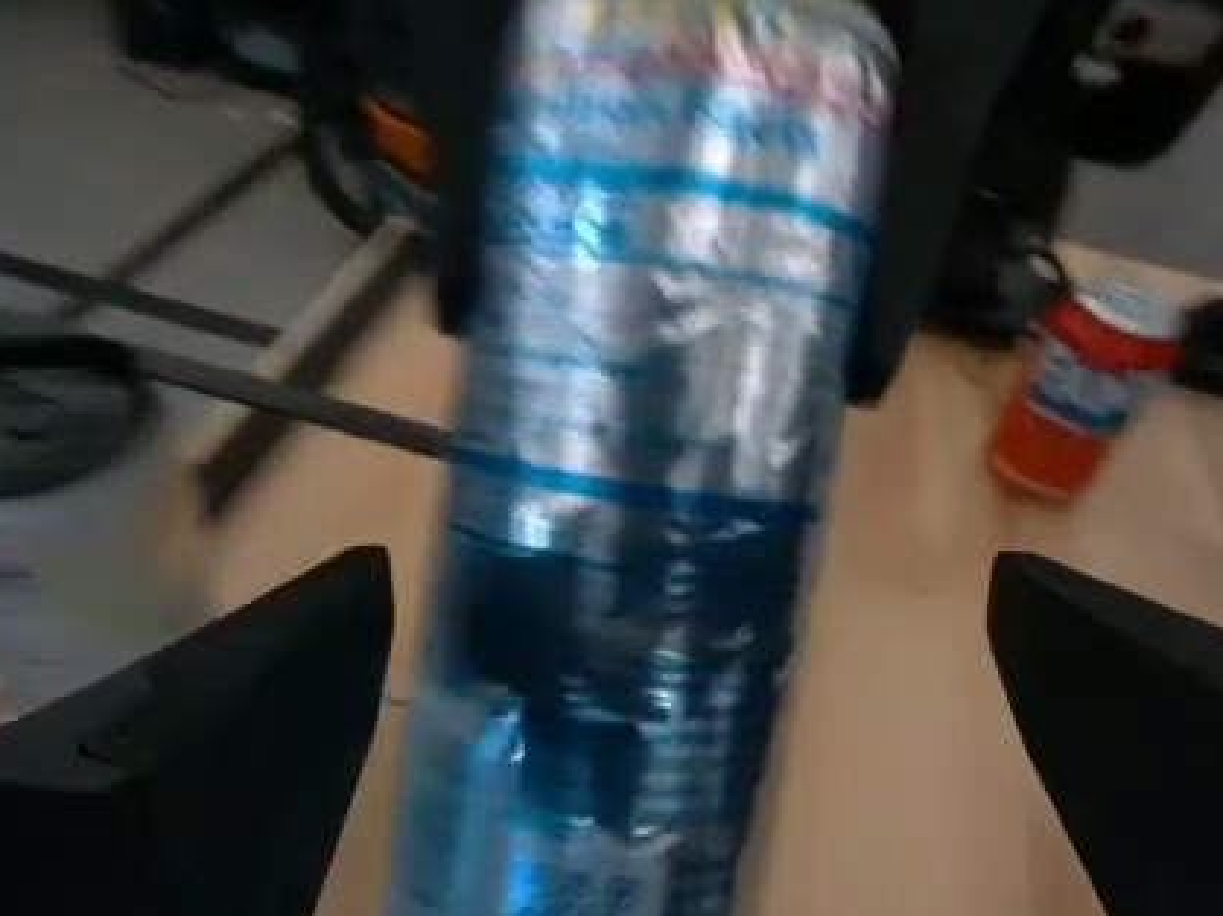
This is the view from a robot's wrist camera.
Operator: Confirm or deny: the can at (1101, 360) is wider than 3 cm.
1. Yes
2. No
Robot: 1.
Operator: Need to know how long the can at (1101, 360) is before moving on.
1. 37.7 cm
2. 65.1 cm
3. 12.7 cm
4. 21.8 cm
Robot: 3.
